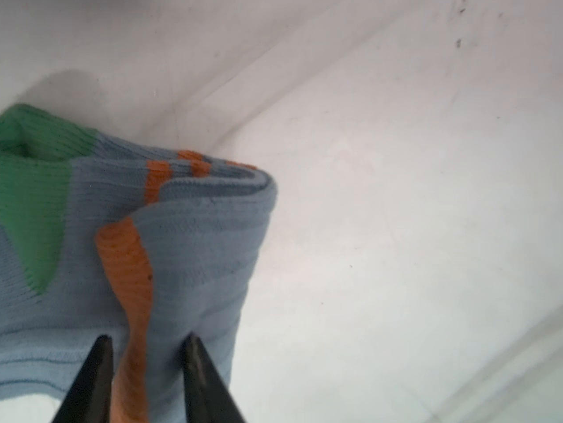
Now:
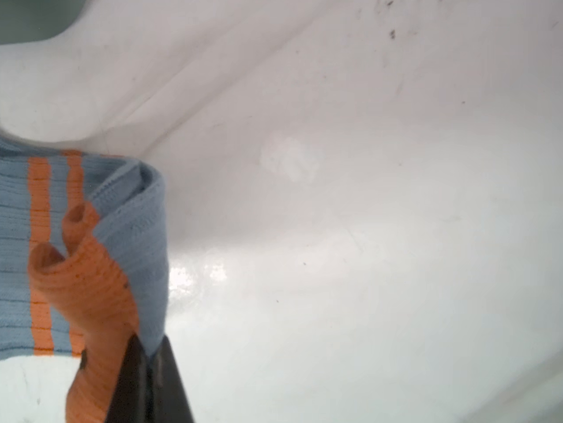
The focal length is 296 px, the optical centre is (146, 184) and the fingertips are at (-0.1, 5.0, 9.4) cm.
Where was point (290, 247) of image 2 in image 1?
[341, 249]
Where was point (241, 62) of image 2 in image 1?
[325, 52]
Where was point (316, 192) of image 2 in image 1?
[371, 195]
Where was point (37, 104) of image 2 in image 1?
[103, 70]
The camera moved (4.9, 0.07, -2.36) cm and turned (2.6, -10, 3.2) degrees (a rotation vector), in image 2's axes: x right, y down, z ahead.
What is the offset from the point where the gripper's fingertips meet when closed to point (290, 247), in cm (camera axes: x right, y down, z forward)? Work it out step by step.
Match in image 1: (341, 249)
Lens distortion: small
With the camera's turn undone = (341, 249) rotated by (-2.6, 10, -3.2) degrees = (433, 260)
Shift in x = 433 - 290 = 143 px
Pixels from centre = 433 - 146 = 287 px
Depth = (focal length * move right - pixels from centre * move ahead) / shift = (296 * 4.9 - 287 * (-2.36)) / 143 = (1450.4 - (-677.32)) / 143 = 2127.72 / 143 = 14.9 cm
Right of the camera: about 7.3 cm
Down from the camera: about 3.0 cm
Offset = (right, down, depth) - fingertips = (7.3, 3.0, 14.9) - (-0.1, 5.0, 9.4) = (7.4, -2.0, 5.5) cm
Between the fingers? no
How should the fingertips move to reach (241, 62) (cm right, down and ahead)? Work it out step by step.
Match in image 1: (325, 52)
Lens distortion: small
With the camera's turn undone = (325, 52) rotated by (-2.6, 10, -3.2) degrees = (391, 39)
Shift in x = 391 - 241 = 150 px
Pixels from centre = 391 - 146 = 245 px
Depth = (focal length * move right - pixels from centre * move ahead) / shift = (296 * 4.9 - 245 * (-2.36)) / 150 = (1450.4 - (-578.2)) / 150 = 2028.6 / 150 = 13.5 cm
Right of the camera: about 4.3 cm
Down from the camera: about -5.2 cm
Offset = (right, down, depth) - fingertips = (4.3, -5.2, 13.5) - (-0.1, 5.0, 9.4) = (4.4, -10.2, 4.1) cm
Between the fingers? no
